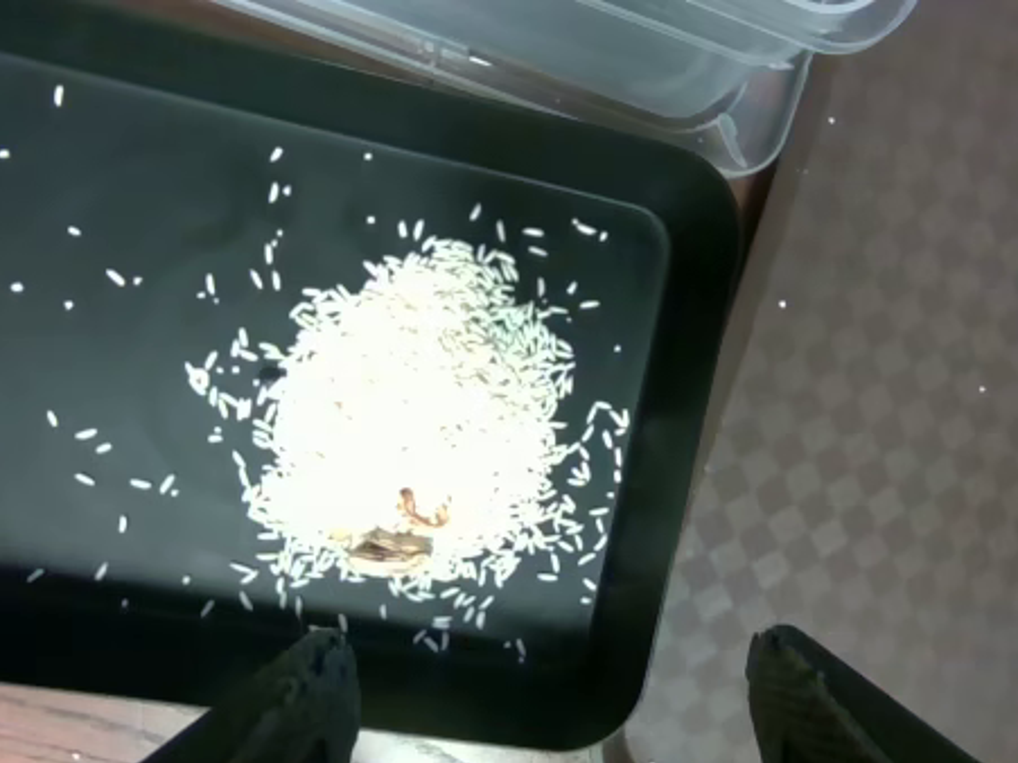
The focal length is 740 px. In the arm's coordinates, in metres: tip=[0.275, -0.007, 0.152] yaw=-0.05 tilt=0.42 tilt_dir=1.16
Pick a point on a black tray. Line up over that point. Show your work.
Black tray: pixel (138, 165)
Going straight down, the gripper lands at: (473, 478)
Error right in the image ≈ -0.104 m
Error up in the image ≈ 0.100 m
Image right, in the arm's axes = (cos(yaw), sin(yaw)) = (cos(-0.05), sin(-0.05)) = (0.999, -0.050)
Image up, in the arm's axes = (-sin(yaw), cos(yaw)) = (0.050, 0.999)
Move = error right × image right + error up × image up = -0.104 × (0.999, -0.050) + 0.100 × (0.050, 0.999) = (-0.099, 0.105) m
New position = tip + move = (0.275, -0.007) + (-0.099, 0.105) = (0.176, 0.098) m
Distance to move = √((-0.099)² + 0.105²) = 0.144 m
Lined up to begin with (within 0.02 m)? 0.144 ≥ 0.02, so no
